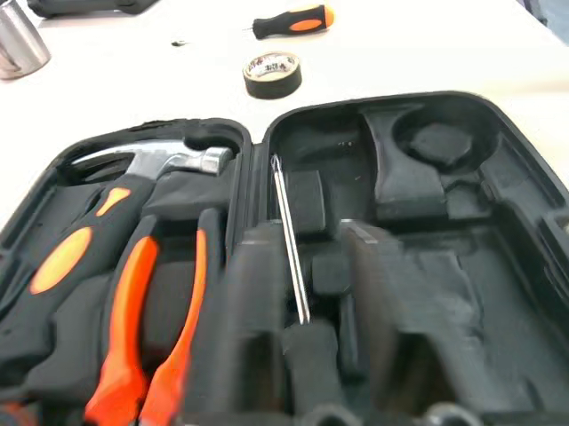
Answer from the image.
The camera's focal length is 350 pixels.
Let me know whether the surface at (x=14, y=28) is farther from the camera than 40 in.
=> no
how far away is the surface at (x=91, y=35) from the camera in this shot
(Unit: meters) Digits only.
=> 0.482
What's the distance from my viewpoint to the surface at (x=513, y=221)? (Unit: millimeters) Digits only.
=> 165
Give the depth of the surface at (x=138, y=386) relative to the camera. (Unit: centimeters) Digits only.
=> 13.9
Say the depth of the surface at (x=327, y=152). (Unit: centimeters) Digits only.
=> 22.6
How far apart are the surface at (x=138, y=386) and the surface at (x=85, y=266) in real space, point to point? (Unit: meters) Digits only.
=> 0.071
